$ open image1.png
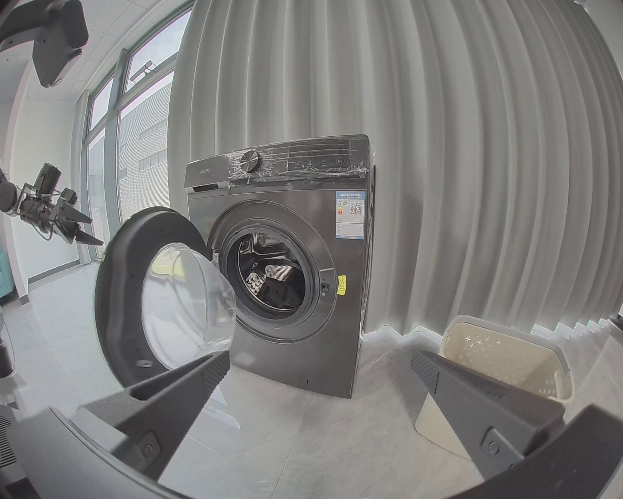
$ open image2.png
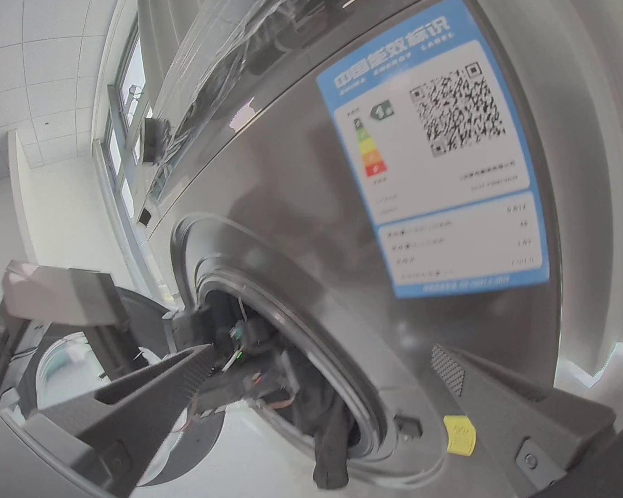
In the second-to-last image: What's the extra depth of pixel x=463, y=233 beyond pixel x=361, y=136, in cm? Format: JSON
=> {"answer_cm": 33.3}
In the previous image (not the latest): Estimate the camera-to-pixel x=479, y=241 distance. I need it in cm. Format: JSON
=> {"answer_cm": 71.9}
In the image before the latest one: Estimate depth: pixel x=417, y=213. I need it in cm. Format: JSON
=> {"answer_cm": 77.1}
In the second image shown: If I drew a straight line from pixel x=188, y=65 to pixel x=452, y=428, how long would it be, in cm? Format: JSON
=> {"answer_cm": 32.5}
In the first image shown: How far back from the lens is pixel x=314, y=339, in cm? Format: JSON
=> {"answer_cm": 56.5}
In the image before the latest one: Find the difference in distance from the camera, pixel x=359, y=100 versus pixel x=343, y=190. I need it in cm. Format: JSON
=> {"answer_cm": 32.2}
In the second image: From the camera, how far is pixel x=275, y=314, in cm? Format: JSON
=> {"answer_cm": 20.2}
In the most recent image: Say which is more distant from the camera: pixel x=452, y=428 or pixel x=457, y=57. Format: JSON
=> {"answer": "pixel x=452, y=428"}
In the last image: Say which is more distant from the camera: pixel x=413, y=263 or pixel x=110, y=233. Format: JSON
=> {"answer": "pixel x=110, y=233"}
